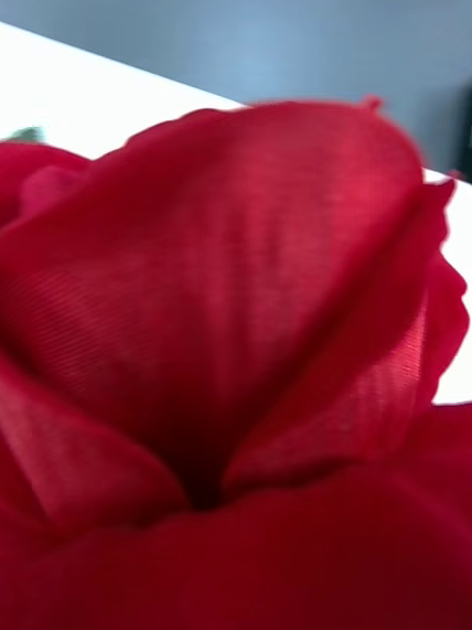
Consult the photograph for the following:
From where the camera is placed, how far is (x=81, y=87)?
0.323m

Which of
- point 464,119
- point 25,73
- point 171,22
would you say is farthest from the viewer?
point 464,119

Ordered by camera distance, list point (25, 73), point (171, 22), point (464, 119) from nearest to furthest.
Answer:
point (25, 73) < point (171, 22) < point (464, 119)

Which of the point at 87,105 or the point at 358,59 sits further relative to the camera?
the point at 358,59

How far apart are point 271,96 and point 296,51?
7.50 inches

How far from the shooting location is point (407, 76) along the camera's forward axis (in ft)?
5.063

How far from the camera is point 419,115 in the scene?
5.087ft

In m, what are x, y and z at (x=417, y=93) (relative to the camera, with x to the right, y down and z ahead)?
(0.655, -0.801, 1.556)

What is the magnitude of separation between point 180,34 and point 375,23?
740 mm

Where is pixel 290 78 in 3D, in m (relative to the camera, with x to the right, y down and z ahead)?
(0.173, -0.749, 1.354)

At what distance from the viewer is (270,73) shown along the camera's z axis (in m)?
1.330

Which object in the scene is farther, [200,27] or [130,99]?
[200,27]

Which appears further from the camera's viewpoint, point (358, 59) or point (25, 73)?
point (358, 59)

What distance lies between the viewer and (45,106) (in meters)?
0.312

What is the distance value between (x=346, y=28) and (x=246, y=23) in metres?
0.384

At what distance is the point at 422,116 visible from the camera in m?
1.557

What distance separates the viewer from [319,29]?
1.409 meters

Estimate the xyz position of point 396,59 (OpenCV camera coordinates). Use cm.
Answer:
(57.1, -91.2, 152.9)

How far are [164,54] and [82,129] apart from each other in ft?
3.533

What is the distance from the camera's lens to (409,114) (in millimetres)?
1534

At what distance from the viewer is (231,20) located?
128.7cm

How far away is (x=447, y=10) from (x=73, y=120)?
1.915 m

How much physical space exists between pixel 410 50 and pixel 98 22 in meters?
1.107
